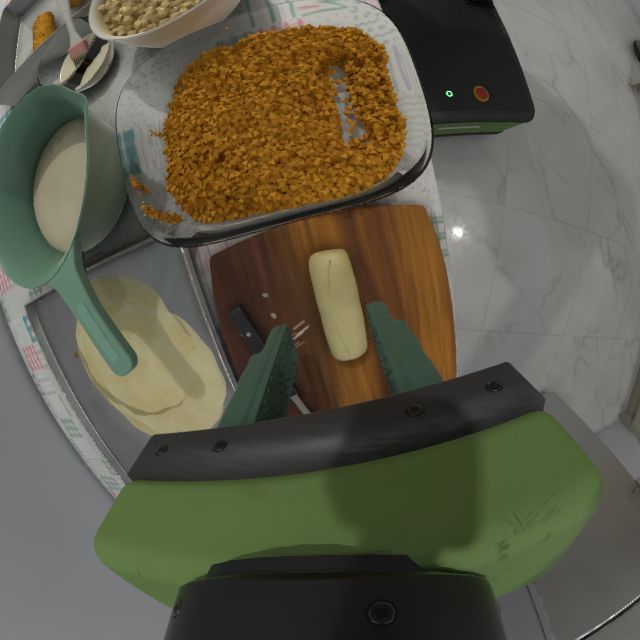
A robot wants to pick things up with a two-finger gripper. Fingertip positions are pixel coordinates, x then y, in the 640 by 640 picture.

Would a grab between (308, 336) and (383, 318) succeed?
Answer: Yes

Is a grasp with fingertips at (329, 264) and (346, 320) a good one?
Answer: No

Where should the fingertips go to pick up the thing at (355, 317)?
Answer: [[306, 309], [373, 295]]

